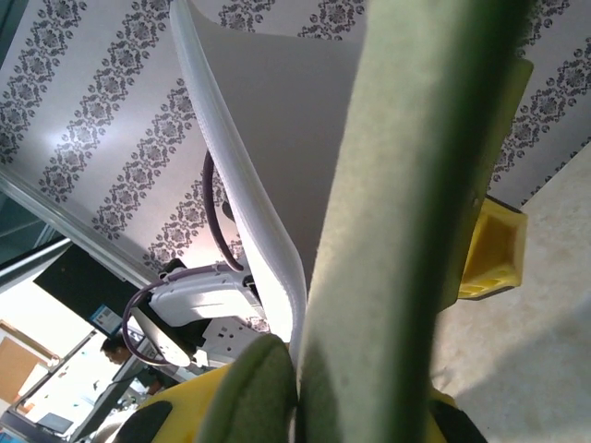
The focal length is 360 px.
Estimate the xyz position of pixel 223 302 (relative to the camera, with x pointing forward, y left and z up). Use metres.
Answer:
(0.393, 0.079, -0.083)

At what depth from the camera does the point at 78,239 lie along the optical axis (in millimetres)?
797

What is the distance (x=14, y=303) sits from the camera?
12.002ft

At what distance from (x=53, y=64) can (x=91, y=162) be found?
19.9 centimetres

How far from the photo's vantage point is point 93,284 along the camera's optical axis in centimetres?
92.0

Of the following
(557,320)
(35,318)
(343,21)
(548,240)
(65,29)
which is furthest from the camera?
(35,318)

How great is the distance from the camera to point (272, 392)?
67 millimetres

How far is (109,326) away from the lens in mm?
907

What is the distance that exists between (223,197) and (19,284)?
162.67 inches

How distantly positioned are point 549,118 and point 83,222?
0.968m

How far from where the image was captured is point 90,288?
0.915m

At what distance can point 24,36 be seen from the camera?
696mm

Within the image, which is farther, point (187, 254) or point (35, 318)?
point (35, 318)

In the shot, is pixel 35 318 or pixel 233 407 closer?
pixel 233 407

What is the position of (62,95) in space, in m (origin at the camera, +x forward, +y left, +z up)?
(0.720, 0.468, 0.261)

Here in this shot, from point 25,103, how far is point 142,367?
640mm

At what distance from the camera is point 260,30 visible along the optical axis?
0.657 meters

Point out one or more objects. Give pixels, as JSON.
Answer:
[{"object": "grey inner leaf", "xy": [239, 184]}]
